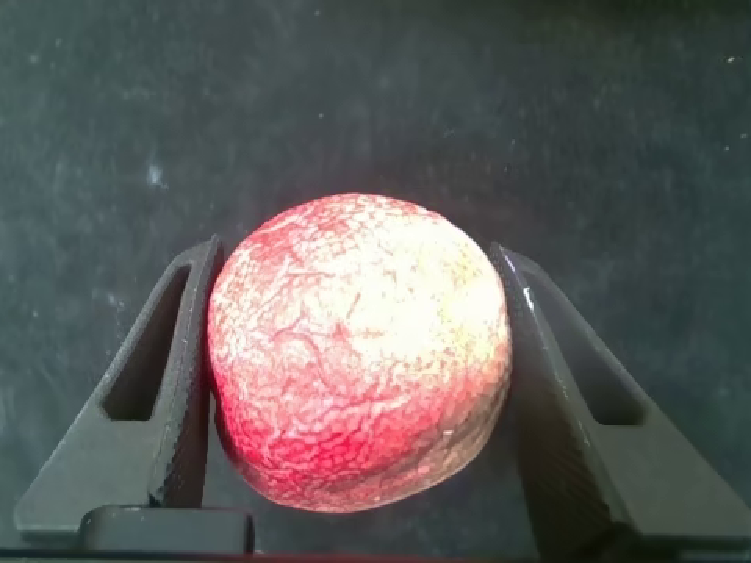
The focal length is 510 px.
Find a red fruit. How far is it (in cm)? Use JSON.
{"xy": [357, 327], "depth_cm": 9.1}
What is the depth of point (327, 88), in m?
0.142
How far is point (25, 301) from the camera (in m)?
0.144
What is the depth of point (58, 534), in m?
0.068
